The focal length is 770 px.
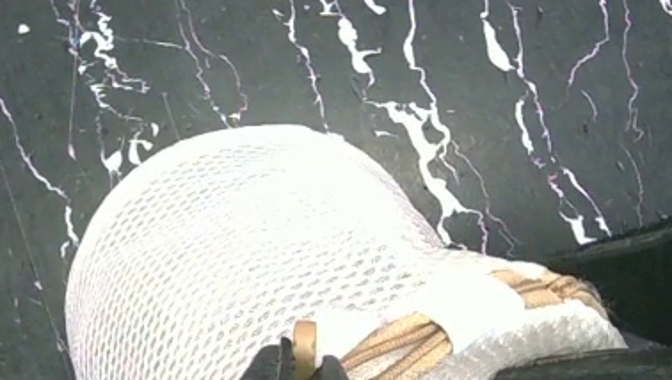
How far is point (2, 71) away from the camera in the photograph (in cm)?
35.4

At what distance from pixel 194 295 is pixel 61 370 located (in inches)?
6.89

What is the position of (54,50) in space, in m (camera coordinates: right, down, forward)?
(-0.130, -0.064, 0.359)

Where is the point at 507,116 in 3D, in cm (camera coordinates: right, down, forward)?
(8.5, -3.6, 39.0)

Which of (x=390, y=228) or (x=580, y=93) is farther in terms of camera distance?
(x=580, y=93)

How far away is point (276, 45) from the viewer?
37.6 cm

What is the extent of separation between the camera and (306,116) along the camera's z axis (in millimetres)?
374

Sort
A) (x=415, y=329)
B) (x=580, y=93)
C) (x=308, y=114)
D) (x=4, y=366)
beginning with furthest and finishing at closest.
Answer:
(x=580, y=93)
(x=308, y=114)
(x=4, y=366)
(x=415, y=329)

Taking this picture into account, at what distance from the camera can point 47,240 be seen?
1.133 ft

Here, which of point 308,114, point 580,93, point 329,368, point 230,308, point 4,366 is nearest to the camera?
point 329,368

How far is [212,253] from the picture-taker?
0.203 m

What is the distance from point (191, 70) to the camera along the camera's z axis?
0.368m

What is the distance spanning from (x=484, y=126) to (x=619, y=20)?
0.303ft

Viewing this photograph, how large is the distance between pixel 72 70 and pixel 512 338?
25.6 cm

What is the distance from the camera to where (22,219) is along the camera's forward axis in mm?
345

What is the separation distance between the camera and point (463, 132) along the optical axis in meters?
0.385

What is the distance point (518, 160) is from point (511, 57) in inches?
2.04

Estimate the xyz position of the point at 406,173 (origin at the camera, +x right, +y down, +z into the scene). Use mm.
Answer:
(34, -7, 377)

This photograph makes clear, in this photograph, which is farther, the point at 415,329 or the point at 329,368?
the point at 415,329

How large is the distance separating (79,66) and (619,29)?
268mm

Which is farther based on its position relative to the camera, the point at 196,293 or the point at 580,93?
the point at 580,93

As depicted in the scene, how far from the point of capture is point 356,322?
0.555ft

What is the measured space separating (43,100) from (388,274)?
9.22 inches
